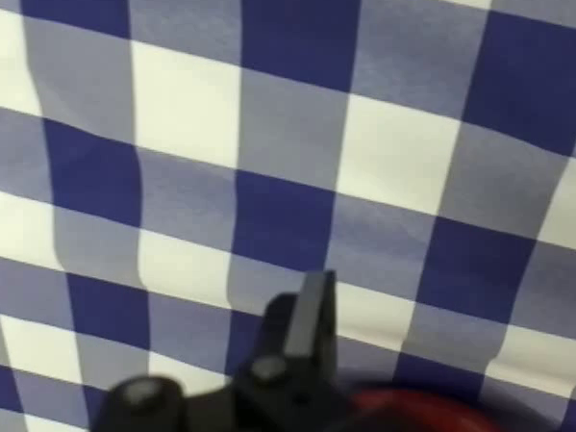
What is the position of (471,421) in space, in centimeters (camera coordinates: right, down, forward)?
(8.5, 9.6, 31.8)

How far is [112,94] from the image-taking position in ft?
0.934

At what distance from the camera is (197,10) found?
25.2 cm

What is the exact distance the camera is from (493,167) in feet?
0.836

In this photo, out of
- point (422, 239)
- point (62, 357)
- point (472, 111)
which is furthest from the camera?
point (62, 357)

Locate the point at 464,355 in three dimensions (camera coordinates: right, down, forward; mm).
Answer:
(82, 65, 319)

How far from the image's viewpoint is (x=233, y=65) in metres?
0.261

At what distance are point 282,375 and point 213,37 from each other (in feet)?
0.553

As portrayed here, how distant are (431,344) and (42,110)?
193 millimetres

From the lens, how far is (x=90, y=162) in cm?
31.0

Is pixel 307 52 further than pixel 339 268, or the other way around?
pixel 339 268

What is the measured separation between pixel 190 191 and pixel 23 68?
0.253 feet

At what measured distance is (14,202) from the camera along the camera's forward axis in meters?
0.338

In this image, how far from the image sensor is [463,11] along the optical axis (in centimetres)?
22.3

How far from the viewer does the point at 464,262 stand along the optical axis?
0.286 metres

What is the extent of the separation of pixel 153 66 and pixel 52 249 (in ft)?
0.402

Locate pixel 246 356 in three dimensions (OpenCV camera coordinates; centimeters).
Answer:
(-2.0, 7.0, 36.1)

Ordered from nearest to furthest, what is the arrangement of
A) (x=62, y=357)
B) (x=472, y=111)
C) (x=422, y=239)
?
(x=472, y=111) → (x=422, y=239) → (x=62, y=357)

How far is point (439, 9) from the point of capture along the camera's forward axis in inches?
8.85

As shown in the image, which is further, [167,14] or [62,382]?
[62,382]

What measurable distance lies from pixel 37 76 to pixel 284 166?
0.100 metres

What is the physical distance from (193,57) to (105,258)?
12.3 cm

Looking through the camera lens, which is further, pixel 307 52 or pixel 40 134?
pixel 40 134
